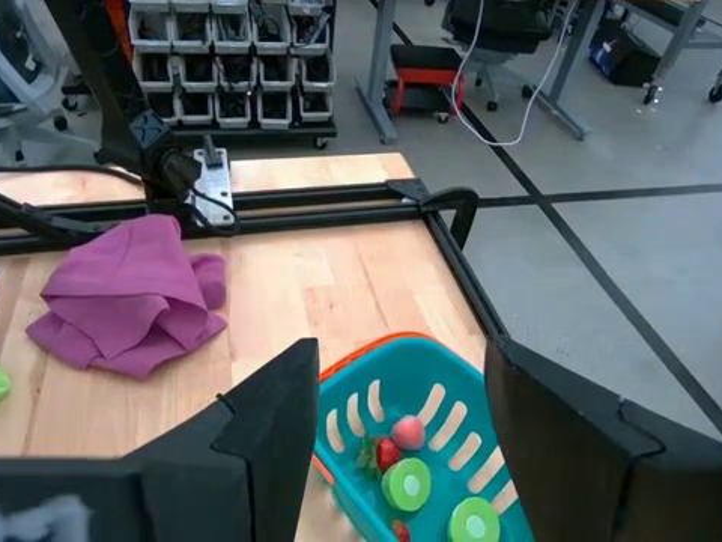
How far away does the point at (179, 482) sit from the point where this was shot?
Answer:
41 millimeters
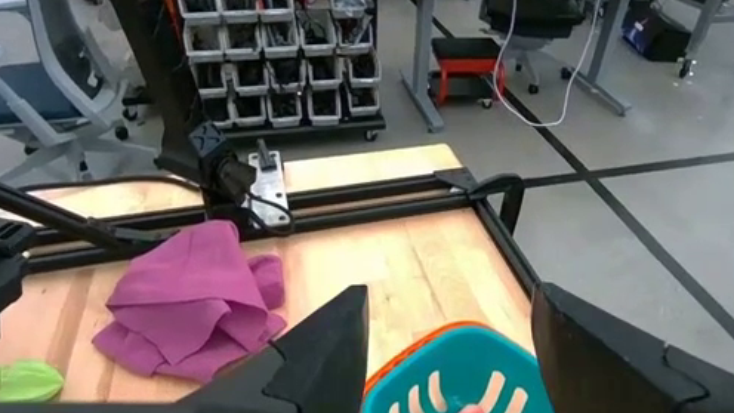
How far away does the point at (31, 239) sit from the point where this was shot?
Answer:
459 millimeters
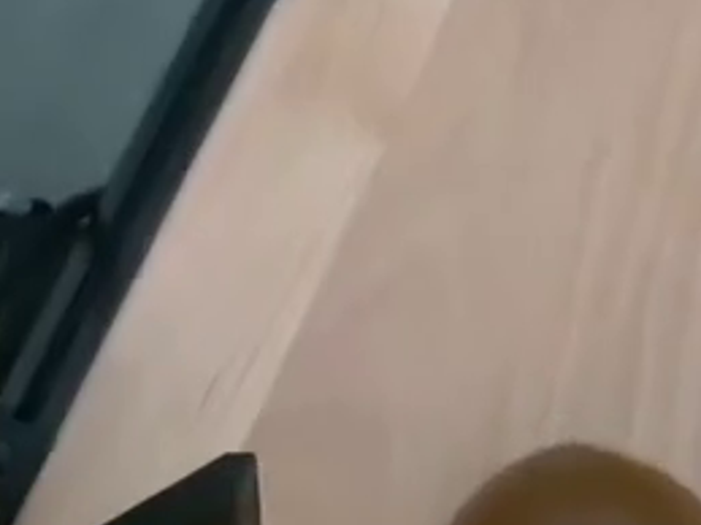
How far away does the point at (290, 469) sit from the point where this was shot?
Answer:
186 millimeters
